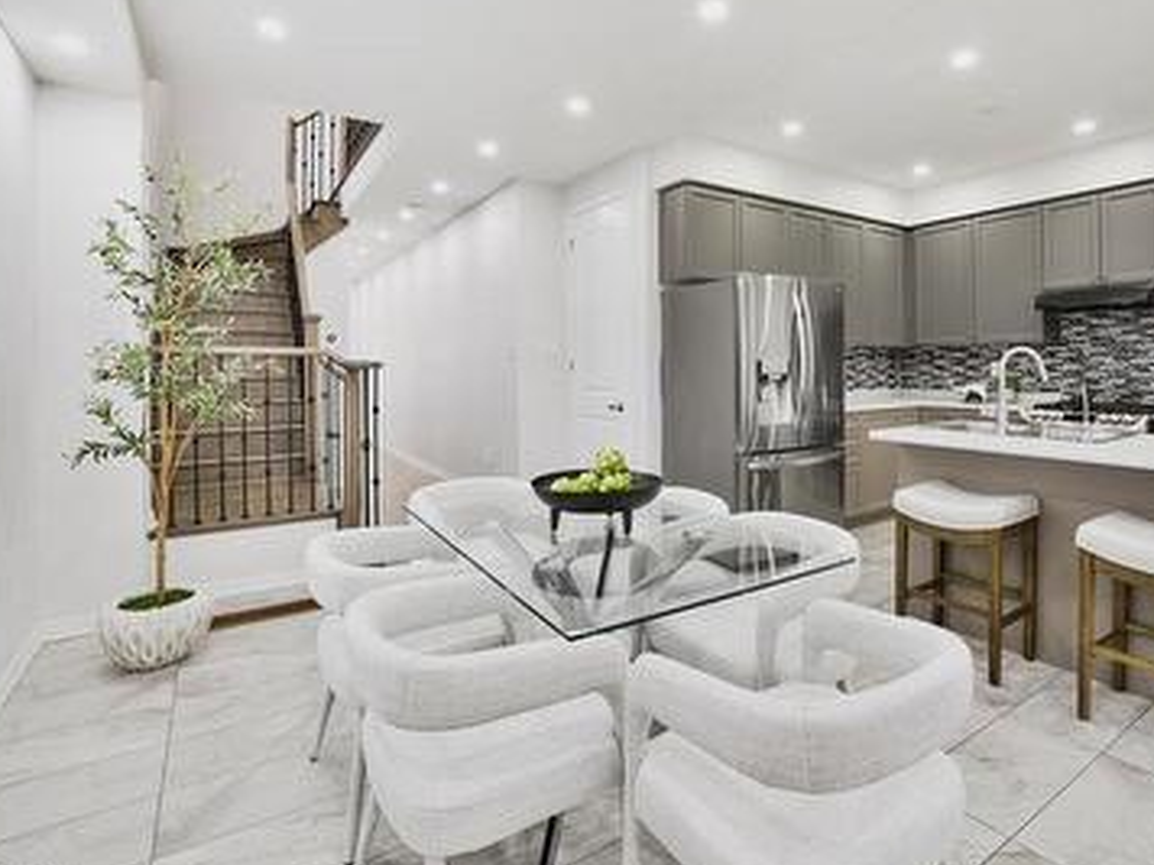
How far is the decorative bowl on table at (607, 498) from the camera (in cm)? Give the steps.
Edge pixels: (531, 487), (660, 490)
Real size ≈ 35.9 cm
Apparent size = √((660 - 531)² + (490 - 487)²) = 129 px
Focal length ≈ 670 px
Distance = focal length · real size / apparent size = 670 · 35.9 / 129 = 186.5 cm
